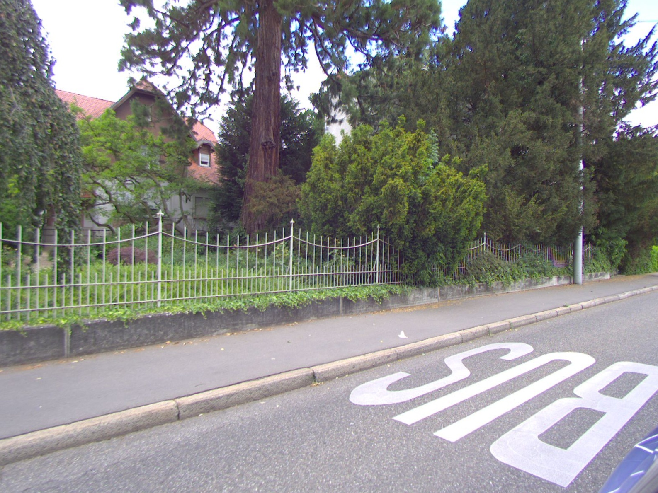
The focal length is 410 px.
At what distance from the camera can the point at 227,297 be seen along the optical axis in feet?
20.7

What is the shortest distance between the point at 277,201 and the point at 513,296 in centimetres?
808

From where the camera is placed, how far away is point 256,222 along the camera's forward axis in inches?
724

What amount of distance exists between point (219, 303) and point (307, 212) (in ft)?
14.9

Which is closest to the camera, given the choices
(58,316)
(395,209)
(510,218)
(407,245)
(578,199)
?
(58,316)

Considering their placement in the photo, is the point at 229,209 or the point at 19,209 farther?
the point at 229,209

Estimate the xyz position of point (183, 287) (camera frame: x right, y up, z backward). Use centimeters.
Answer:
(-245, -67, -689)

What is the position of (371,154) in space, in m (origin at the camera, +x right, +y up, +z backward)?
(1.02, 2.13, -9.90)

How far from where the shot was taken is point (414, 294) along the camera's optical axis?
9113 millimetres

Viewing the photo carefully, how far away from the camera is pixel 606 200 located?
17.0 meters

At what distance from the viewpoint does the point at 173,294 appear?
6105 mm

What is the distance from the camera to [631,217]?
2025 cm

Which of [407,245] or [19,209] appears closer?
[19,209]

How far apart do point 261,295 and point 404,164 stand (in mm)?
3912

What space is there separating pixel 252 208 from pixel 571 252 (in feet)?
40.1

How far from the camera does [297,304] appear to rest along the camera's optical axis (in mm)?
6816

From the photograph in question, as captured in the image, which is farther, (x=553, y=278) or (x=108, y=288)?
(x=553, y=278)

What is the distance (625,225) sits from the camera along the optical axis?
18.7 m

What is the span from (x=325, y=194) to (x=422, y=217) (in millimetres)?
2201

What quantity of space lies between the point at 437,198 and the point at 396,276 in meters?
1.89

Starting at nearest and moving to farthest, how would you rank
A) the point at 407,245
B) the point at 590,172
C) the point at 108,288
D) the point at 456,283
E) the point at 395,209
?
the point at 108,288 → the point at 395,209 → the point at 407,245 → the point at 456,283 → the point at 590,172

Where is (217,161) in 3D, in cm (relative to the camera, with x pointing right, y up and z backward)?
(-735, 539, -2673)

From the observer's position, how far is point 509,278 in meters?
12.2
